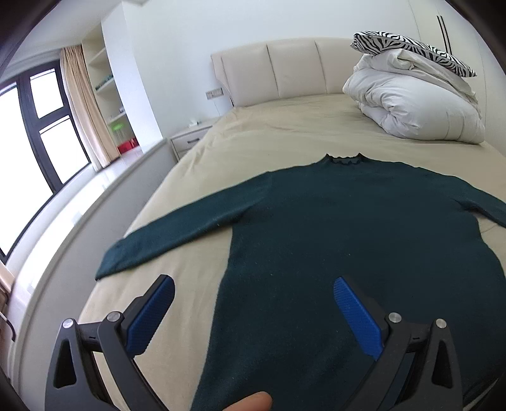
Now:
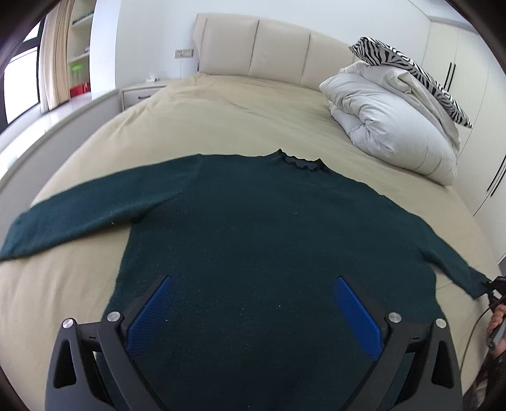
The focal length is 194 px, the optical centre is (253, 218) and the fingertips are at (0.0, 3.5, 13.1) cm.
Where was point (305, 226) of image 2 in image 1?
[358, 202]
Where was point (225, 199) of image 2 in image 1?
[297, 196]
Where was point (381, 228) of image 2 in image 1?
[420, 192]
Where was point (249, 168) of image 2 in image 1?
[308, 173]
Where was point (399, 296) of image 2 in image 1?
[446, 239]
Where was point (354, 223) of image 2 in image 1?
[396, 193]
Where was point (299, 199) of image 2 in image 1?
[350, 185]
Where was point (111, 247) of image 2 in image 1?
[219, 241]
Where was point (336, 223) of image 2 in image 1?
[382, 196]
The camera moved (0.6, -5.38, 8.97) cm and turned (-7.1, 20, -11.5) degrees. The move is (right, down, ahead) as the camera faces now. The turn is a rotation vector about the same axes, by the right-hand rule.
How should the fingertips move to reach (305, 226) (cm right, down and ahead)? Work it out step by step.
Same point in image 1: (358, 202)
Lens distortion: noticeable, but triangulation still works here
With the camera's turn undone = (358, 202) rotated by (7.1, -20, 11.5) degrees = (286, 193)
Disparity in y = 193 - 226 = -33 px
Pixels from centre = 193 - 218 = -25 px
Depth = (focal length * move down - pixels from centre * move ahead) / disparity = (194 * (-5.38) - (-25) * 8.97) / (-33) = (-1043.72 - (-224.25)) / (-33) = -819.47 / (-33) = 24.8 cm
Right of the camera: about 6.8 cm
Down from the camera: about 1.0 cm
Offset = (right, down, depth) - fingertips = (6.8, 1.0, 24.8) - (0.0, 3.5, 13.1) = (6.8, -2.5, 11.7) cm
Between the fingers? no
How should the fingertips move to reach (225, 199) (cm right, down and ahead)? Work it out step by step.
Same point in image 1: (297, 196)
Lens distortion: small
With the camera's turn undone = (297, 196) rotated by (7.1, -20, 11.5) degrees = (235, 174)
Disparity in y = 174 - 199 = -25 px
Pixels from centre = 174 - 218 = -44 px
Depth = (focal length * move down - pixels from centre * move ahead) / disparity = (194 * (-5.38) - (-44) * 8.97) / (-25) = (-1043.72 - (-394.68)) / (-25) = -649.04 / (-25) = 26.0 cm
Right of the camera = (x - centre x) * depth / focal length = (225 - 253) * 26.0 / 194 = -3.8 cm
Down from the camera = (y - centre y) * depth / focal length = (199 - 218) * 26.0 / 194 = -2.5 cm
Offset = (right, down, depth) - fingertips = (-3.8, -2.5, 26.0) - (0.0, 3.5, 13.1) = (-3.8, -6.0, 12.9) cm
Between the fingers? no
